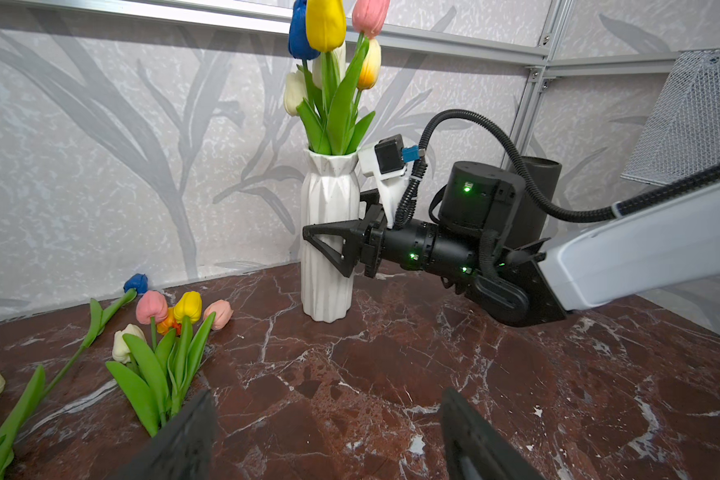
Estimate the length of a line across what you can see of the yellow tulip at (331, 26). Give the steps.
Real size: about 3.8 cm
Opposite edges: (306, 26), (346, 26)
Size in the image = 346 - 306 = 40 px
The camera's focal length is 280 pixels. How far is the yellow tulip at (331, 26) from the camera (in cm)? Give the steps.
Distance = focal length * real size / size in the image = 280 * 3.8 / 40 = 26.6 cm
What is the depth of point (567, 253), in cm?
23.7
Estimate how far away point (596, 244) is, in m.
0.224
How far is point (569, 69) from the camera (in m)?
0.604
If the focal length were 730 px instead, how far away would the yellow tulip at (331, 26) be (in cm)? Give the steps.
Distance = focal length * real size / size in the image = 730 * 3.8 / 40 = 69.3 cm
